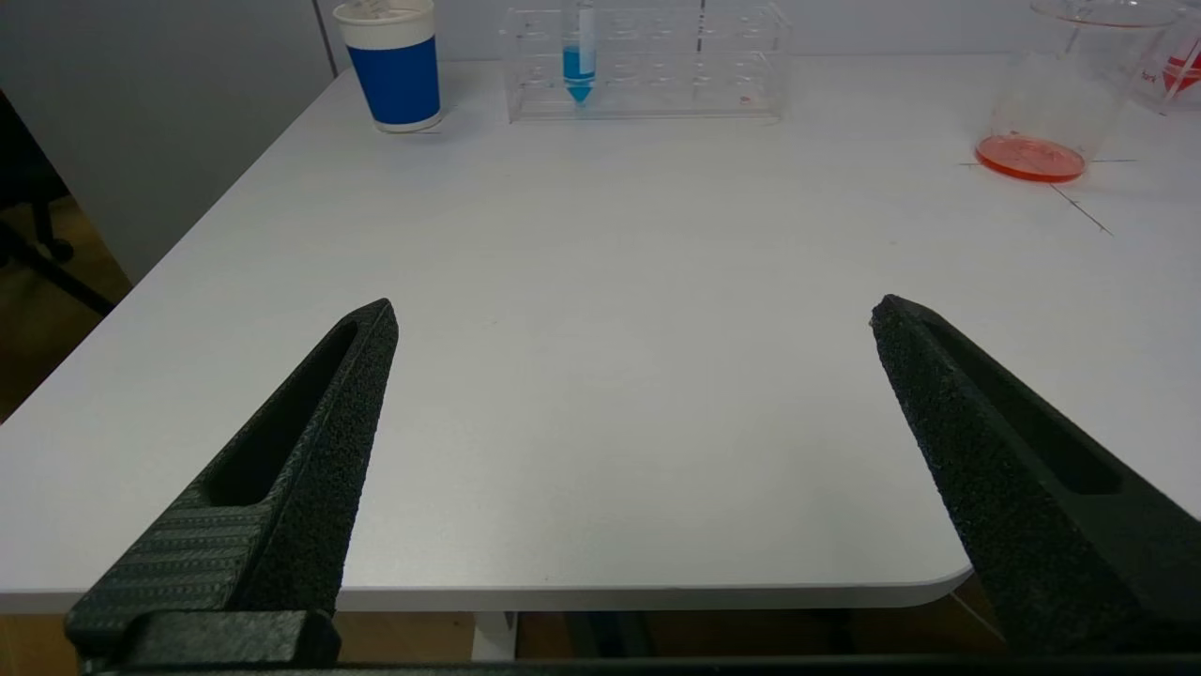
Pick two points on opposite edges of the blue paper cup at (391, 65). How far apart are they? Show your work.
True span ≈ 6.4 cm
Edges: (355, 68), (435, 62)
Apparent span = √((435 - 355)² + (68 - 62)²) = 80 px
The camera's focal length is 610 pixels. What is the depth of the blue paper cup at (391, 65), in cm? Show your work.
Distance = focal length · true span / apparent span = 610 · 6.4 / 80 = 48.8 cm
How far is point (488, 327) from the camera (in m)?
0.328
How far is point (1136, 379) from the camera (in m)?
0.285
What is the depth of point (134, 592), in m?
0.065
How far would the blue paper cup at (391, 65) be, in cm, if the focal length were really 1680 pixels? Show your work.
Distance = focal length · true span / apparent span = 1680 · 6.4 / 80 = 134.4 cm
